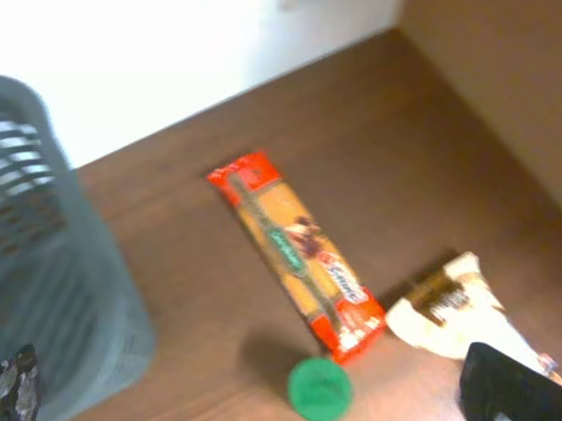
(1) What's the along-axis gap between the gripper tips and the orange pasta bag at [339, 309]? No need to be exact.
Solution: Approx. 0.34 m
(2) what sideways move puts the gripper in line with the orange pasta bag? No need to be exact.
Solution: Right 0.10 m
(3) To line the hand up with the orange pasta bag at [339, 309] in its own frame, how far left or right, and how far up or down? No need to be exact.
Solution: Right 0.10 m, then down 0.24 m
